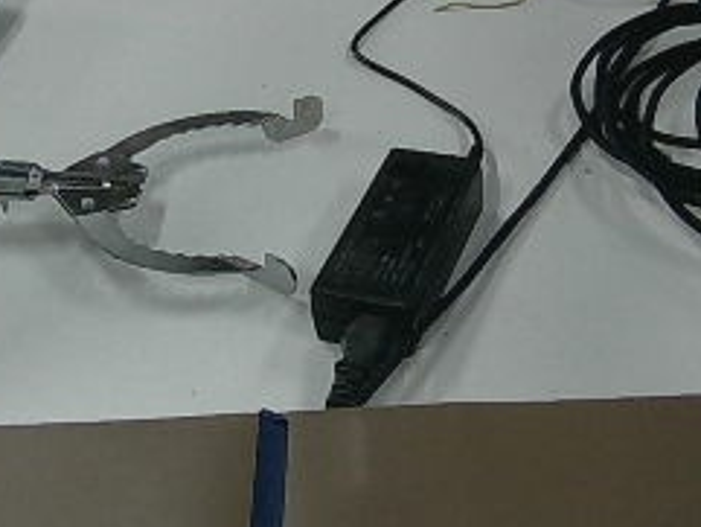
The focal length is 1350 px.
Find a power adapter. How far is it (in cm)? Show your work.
Pixel: (385, 272)
Edges: (335, 247), (437, 298)
Size in pixels = √((437 − 335)² + (298 − 247)²) = 114 px
Actual size ≈ 5.0 cm
Distance from the camera = focal length × actual size ÷ size in pixels = 1350 × 5.0 ÷ 114 = 59.2 cm
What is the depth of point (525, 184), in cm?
65.0
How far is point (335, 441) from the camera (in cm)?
43.0
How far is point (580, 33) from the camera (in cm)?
75.5
